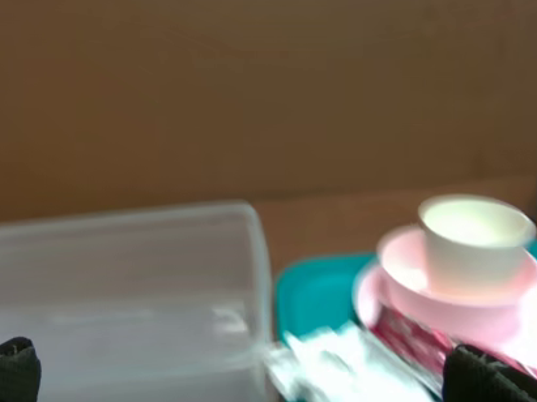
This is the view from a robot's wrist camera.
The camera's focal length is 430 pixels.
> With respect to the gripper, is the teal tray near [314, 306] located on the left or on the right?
Right.
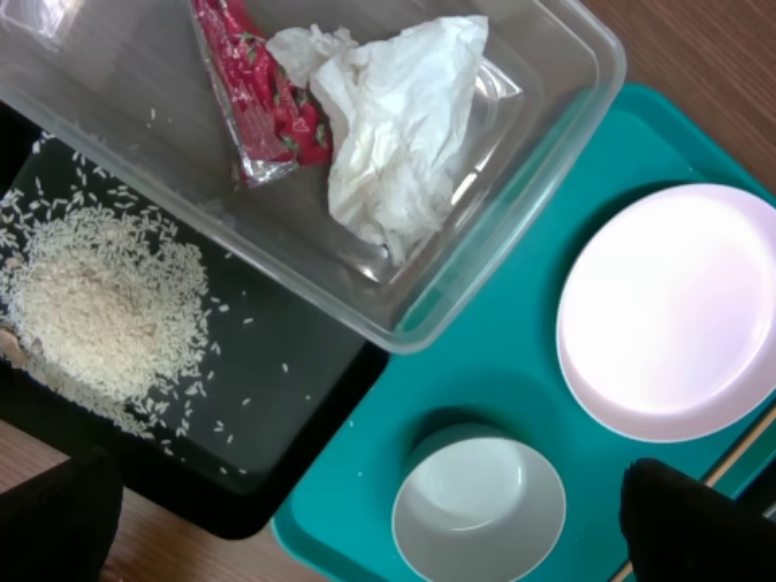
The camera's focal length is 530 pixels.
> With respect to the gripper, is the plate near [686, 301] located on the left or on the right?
Right.
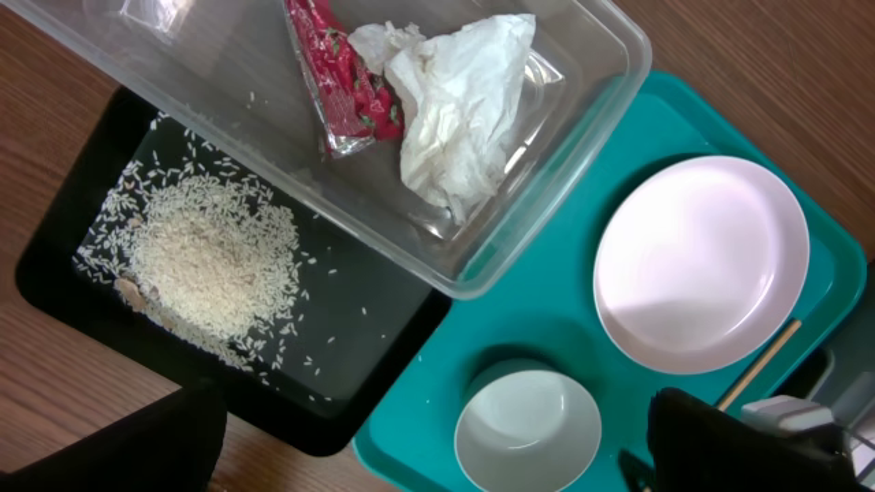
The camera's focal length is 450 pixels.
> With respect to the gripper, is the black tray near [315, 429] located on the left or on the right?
Left.
